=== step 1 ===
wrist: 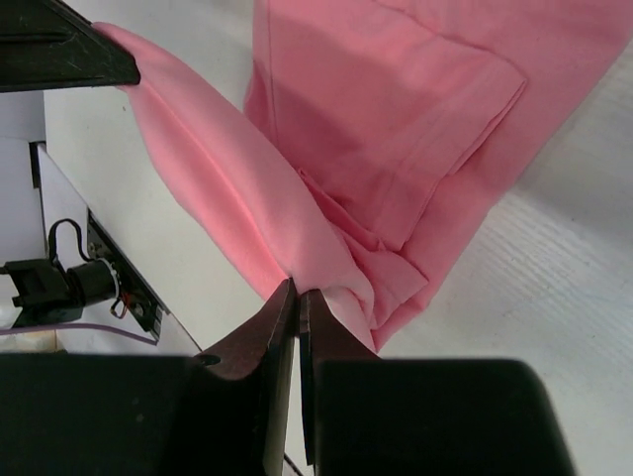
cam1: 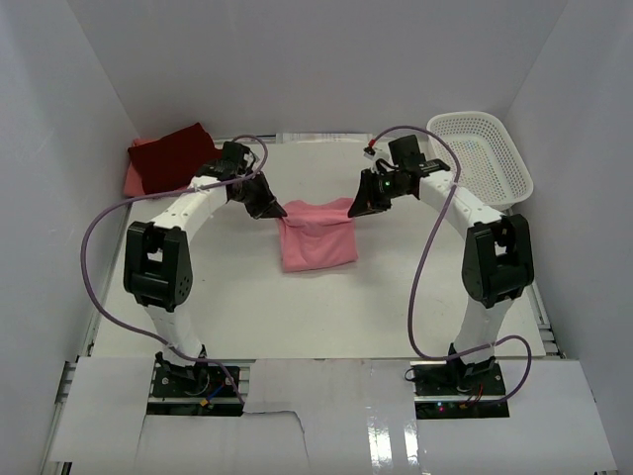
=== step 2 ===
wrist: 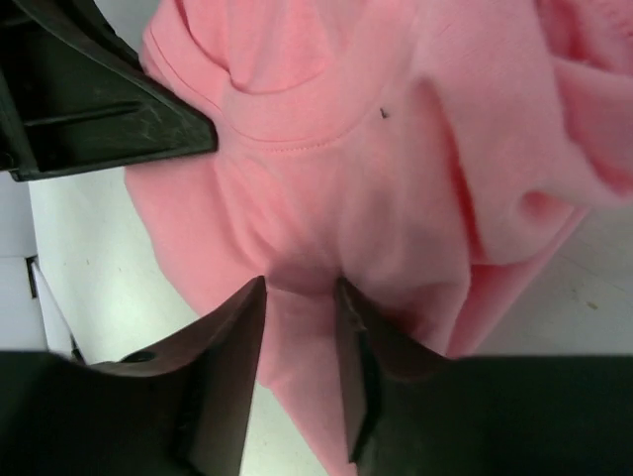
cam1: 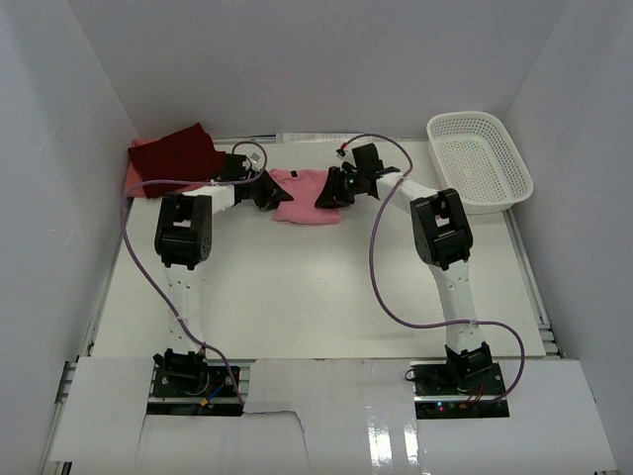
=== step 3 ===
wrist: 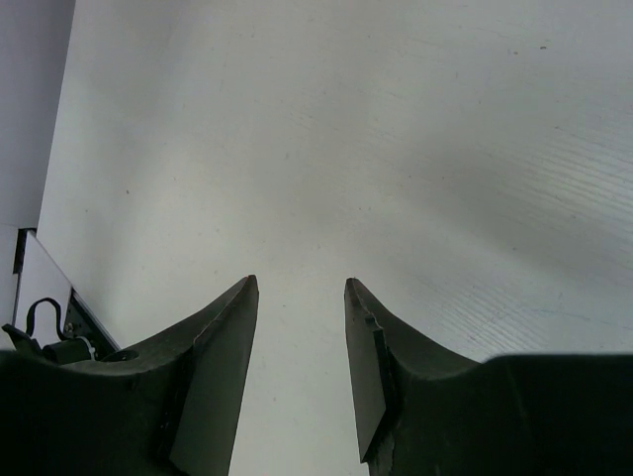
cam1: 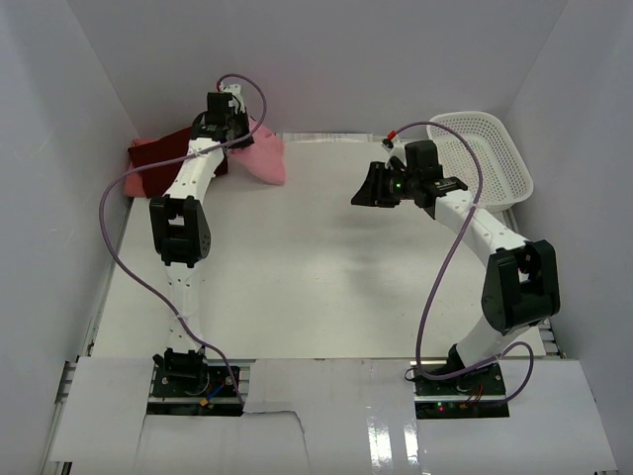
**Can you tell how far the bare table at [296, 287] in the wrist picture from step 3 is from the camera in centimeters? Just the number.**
35.6

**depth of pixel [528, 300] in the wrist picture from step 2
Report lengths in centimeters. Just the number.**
10.8

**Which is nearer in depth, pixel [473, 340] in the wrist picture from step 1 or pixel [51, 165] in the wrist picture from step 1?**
pixel [473, 340] in the wrist picture from step 1

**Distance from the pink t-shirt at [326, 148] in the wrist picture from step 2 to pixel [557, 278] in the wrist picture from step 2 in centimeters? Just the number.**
8.2

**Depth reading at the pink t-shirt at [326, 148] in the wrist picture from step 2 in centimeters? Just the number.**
13.8

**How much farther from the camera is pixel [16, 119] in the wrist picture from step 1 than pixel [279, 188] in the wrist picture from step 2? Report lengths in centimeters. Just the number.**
50.6

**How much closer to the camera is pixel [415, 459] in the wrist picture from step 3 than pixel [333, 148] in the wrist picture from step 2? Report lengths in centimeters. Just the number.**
7.4

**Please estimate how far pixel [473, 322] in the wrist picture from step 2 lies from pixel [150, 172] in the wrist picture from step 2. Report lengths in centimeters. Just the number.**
15.8

